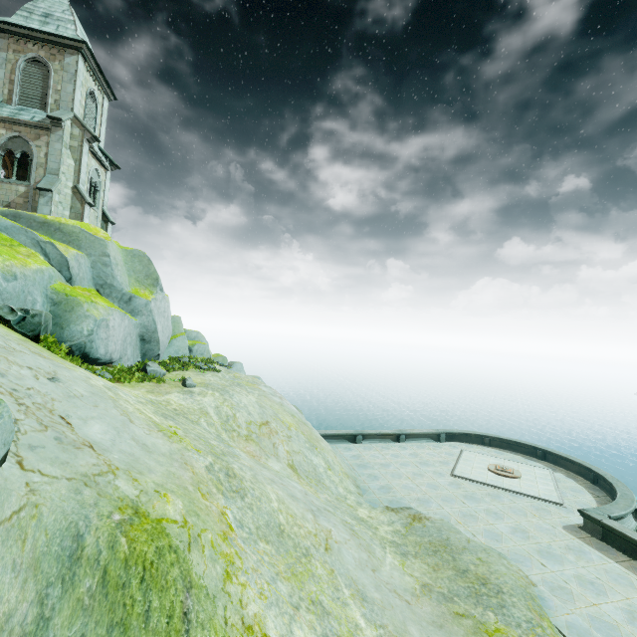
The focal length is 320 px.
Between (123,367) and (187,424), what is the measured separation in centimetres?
716

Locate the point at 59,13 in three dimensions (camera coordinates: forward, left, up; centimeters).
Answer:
(2288, 1862, 2191)

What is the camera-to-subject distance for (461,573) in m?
10.9

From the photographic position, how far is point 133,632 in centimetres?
427

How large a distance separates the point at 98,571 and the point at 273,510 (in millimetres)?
5171

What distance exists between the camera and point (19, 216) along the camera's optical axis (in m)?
16.0

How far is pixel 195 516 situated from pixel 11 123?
28.1m

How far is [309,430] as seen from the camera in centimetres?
1886

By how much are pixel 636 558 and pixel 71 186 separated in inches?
1447

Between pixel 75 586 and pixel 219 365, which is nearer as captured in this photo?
pixel 75 586

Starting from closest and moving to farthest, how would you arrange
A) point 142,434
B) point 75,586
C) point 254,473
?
1. point 75,586
2. point 142,434
3. point 254,473

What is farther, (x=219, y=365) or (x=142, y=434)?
(x=219, y=365)

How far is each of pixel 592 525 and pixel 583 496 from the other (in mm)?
4742

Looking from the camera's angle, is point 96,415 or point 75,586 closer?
point 75,586

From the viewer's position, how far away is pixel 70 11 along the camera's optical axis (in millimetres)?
23250

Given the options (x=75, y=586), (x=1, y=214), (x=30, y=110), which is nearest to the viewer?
(x=75, y=586)

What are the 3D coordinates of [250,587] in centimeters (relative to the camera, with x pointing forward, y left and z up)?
(593, 127, -502)

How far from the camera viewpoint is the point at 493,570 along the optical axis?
36.6 ft

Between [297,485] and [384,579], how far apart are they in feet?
14.0

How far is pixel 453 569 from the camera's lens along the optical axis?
11.0m

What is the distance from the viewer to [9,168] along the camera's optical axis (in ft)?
79.1

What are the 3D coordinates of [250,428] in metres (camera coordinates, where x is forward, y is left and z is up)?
(14.34, 3.07, -4.95)

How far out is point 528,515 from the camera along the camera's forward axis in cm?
1600
